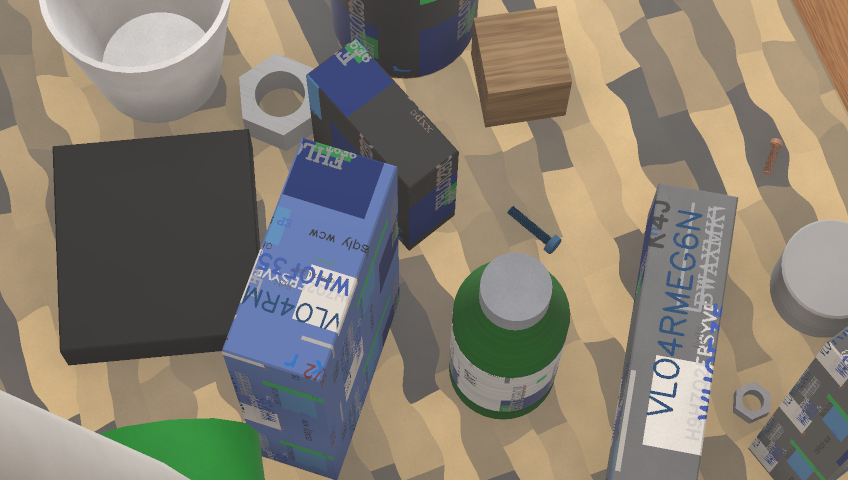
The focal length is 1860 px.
The scene depth at the box at pixel (317, 307) is 71.3 cm.
The point at (394, 238) appears at a camera distance of 79.9 cm.
The nut at pixel (266, 82) is at a depth of 92.2 cm.
